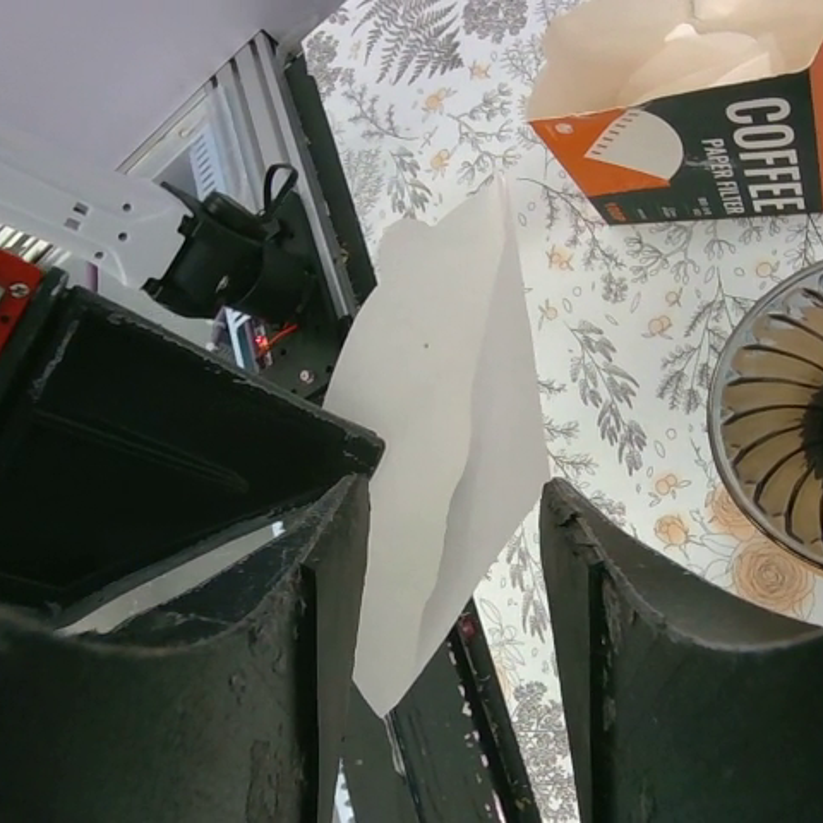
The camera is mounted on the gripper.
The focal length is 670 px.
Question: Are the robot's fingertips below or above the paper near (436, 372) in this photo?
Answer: Below.

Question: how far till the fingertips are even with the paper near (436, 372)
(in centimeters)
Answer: 3.5 centimeters.

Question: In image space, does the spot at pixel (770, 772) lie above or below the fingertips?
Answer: Below.

